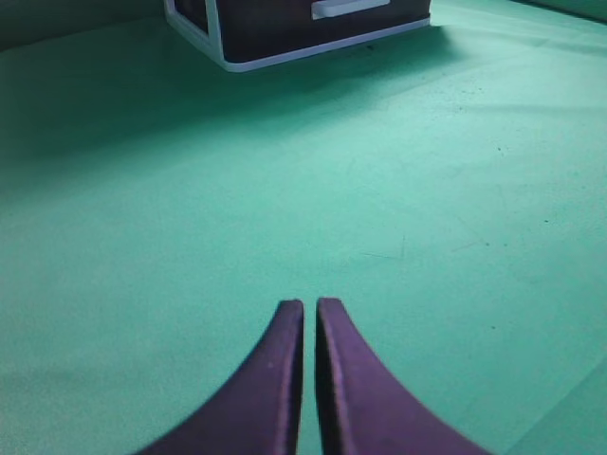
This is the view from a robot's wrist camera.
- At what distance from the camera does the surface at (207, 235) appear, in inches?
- Approximately 13.7 in.
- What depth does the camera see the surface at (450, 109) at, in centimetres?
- 50.4 cm, roughly.
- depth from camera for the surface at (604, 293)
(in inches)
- Maybe 12.3 in.
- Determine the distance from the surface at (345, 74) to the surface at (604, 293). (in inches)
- About 14.7 in apart.
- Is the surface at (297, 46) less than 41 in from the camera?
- yep
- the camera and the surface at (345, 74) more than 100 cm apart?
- nope
